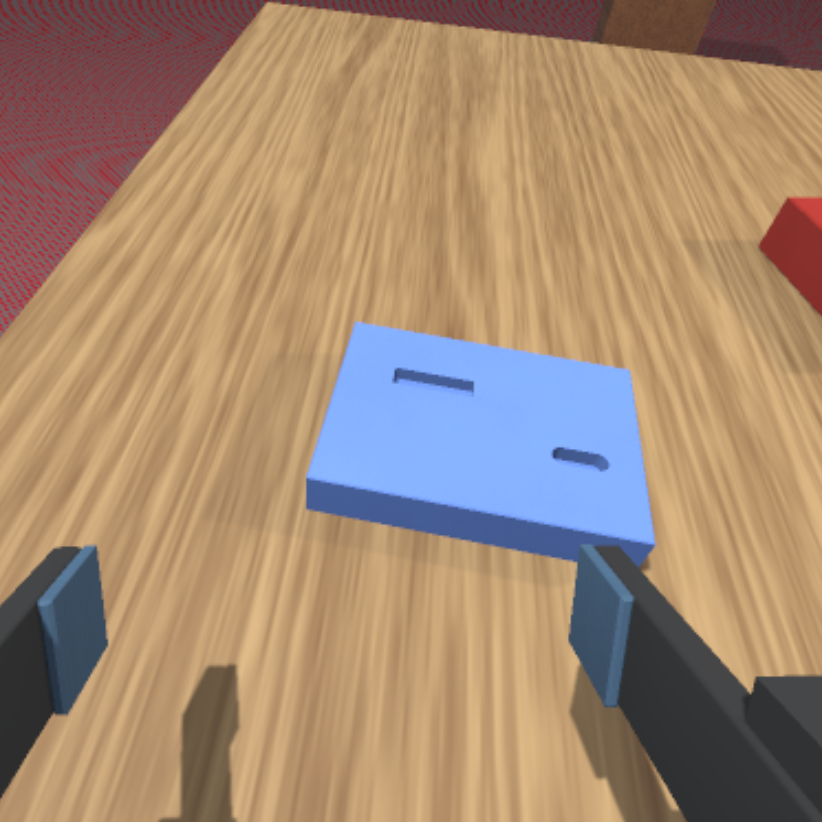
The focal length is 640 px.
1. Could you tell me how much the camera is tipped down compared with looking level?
46°
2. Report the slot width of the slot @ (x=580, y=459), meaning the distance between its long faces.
0.6 centimetres
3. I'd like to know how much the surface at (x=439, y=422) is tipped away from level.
0°
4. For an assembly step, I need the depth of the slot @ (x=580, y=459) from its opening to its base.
0.5 centimetres
